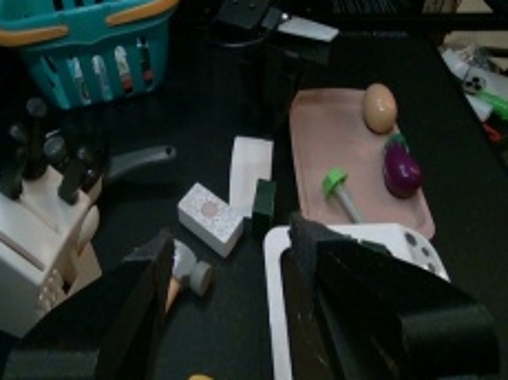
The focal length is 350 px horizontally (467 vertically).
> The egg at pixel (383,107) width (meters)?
About 0.041 m.
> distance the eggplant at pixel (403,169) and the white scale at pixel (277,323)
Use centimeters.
About 21.2 cm apart.
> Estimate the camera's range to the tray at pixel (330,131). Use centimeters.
I'd estimate 47.5 cm.
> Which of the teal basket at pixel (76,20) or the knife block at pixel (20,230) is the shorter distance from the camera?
The knife block is in front.
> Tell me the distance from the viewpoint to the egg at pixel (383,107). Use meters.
The depth is 0.454 m.
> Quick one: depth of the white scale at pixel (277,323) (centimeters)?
Approximately 30.0 cm.
